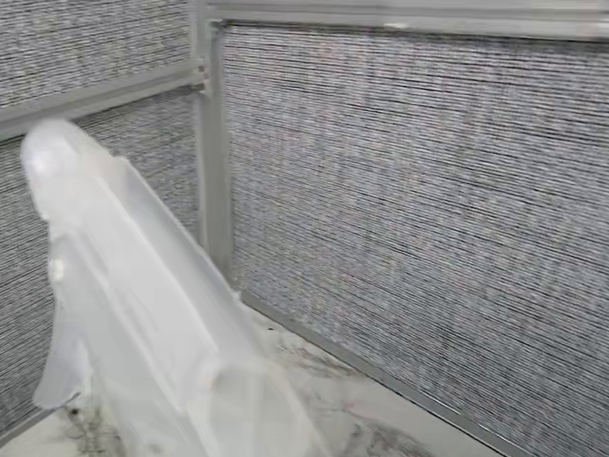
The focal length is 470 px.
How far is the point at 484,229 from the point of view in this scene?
0.584 meters

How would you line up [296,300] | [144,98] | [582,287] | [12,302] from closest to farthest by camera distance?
[582,287], [12,302], [144,98], [296,300]

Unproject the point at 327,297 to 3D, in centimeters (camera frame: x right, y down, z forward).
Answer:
(2.9, 10.3, 77.1)

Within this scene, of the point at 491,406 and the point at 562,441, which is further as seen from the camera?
the point at 491,406

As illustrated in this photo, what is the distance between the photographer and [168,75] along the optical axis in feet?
2.243

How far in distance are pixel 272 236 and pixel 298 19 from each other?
0.327 metres

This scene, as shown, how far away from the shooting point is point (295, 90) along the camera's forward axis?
67.9 cm

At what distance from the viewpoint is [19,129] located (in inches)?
20.42

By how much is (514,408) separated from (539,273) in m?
0.172

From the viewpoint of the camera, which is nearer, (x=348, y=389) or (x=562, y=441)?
(x=562, y=441)

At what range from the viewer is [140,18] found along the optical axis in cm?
63.9

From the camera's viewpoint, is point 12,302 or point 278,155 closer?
point 12,302

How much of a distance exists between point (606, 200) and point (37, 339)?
707 mm

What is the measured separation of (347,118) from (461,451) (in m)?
0.419

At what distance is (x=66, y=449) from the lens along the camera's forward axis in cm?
55.1

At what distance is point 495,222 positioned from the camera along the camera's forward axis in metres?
0.574

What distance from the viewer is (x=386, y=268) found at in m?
0.682

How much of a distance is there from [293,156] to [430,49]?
238mm

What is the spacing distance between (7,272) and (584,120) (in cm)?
66.9

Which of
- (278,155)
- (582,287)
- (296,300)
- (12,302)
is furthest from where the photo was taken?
(296,300)

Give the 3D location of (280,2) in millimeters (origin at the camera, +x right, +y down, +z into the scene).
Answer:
(-37, -273, 625)

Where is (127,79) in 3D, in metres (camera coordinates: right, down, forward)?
(-0.252, -0.198, 0.632)

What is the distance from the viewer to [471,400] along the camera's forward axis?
26.01 inches
